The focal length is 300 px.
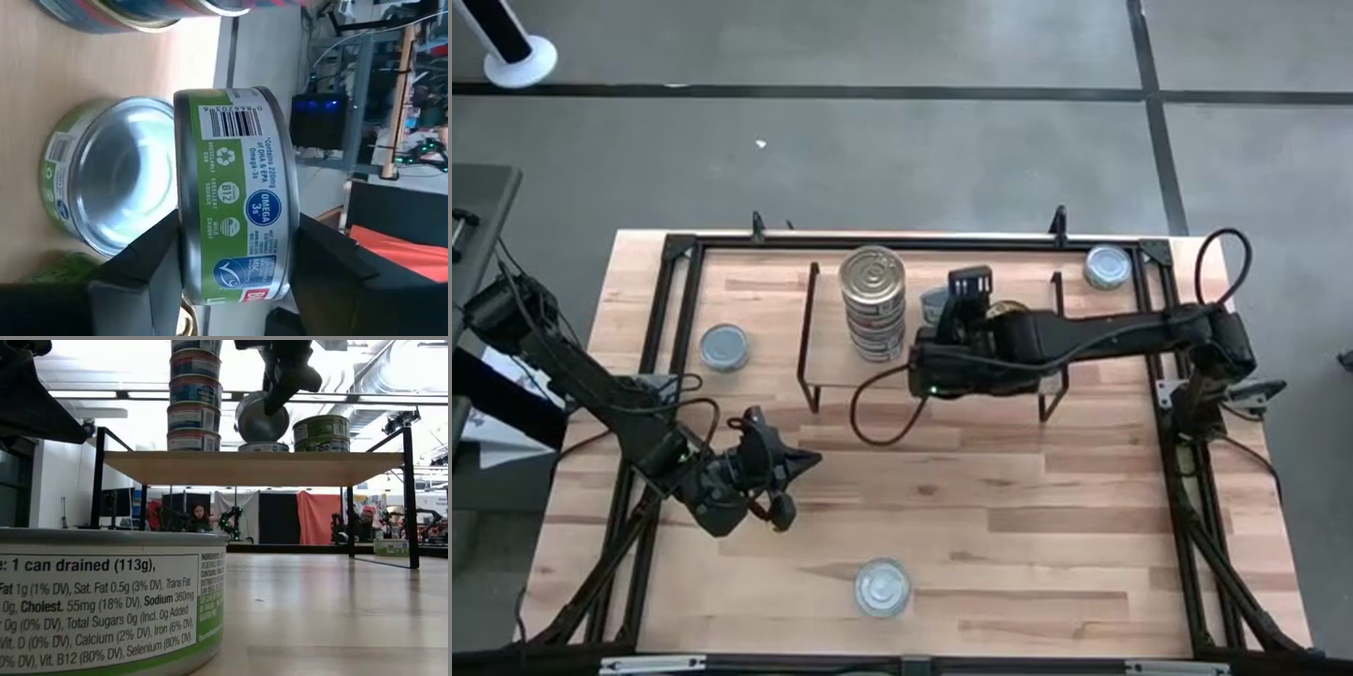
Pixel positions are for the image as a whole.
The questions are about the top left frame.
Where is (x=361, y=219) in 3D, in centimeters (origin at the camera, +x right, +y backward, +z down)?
(196.9, -442.4, 74.4)

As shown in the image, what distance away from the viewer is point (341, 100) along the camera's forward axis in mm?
2818

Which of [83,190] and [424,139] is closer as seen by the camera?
[83,190]

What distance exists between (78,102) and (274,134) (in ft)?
0.371

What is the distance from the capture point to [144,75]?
0.612 ft

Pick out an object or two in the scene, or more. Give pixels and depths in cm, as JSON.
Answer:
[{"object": "labelled side wall", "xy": [231, 214], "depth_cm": 8.5}, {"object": "green-labelled silver can", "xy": [231, 187], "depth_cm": 8.5}]

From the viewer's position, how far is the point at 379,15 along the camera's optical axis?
11.634 feet

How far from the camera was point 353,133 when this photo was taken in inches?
110.42

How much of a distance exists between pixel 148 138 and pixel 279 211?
89 mm

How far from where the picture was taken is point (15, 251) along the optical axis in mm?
138

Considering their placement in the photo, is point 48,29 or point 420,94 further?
point 420,94

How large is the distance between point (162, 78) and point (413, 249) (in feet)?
15.133

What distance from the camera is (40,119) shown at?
0.140 meters

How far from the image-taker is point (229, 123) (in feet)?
0.301

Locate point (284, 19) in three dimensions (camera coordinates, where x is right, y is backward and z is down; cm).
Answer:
(52.4, -267.8, -130.1)

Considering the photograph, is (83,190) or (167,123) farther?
(167,123)

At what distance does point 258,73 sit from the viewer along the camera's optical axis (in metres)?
2.447

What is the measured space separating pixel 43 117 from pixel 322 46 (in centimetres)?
363.2
